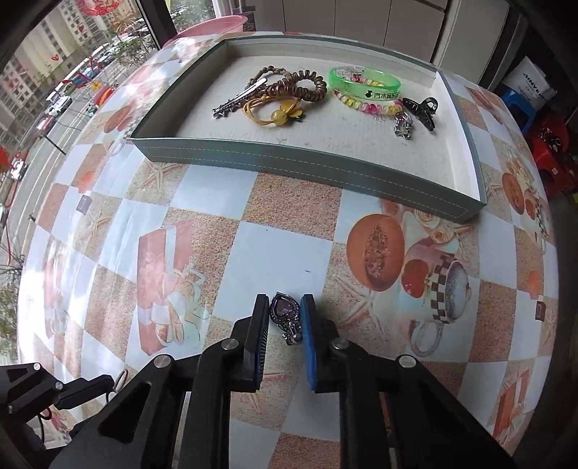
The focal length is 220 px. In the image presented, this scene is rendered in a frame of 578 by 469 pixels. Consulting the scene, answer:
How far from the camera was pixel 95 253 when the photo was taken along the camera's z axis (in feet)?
0.500

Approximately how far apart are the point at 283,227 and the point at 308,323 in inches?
2.74

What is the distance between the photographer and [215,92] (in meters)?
0.196

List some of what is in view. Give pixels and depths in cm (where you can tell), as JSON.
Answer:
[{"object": "grey-green jewelry tray", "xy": [310, 158], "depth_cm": 12.7}, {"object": "brown coil hair tie", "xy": [299, 86]}, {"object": "purple heart-shaped gem clip", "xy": [284, 314], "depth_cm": 12.5}, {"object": "green bangle", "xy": [365, 83]}]

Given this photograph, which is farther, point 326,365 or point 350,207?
point 350,207

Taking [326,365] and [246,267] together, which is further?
[246,267]

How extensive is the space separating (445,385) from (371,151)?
0.188 m

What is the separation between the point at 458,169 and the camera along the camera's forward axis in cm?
14.1

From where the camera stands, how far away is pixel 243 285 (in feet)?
0.447

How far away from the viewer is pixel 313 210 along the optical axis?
14.8 cm

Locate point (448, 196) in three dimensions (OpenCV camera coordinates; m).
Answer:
(0.108, -0.032, 0.113)

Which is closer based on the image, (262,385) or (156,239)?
(262,385)

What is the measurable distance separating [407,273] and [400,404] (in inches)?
3.83

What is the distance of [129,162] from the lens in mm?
179

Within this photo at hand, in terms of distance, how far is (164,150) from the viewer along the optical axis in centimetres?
15.2

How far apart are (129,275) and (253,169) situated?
0.128 metres

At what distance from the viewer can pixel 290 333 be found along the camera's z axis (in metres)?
0.121

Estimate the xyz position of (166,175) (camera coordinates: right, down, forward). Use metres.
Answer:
(-0.102, -0.062, 0.168)
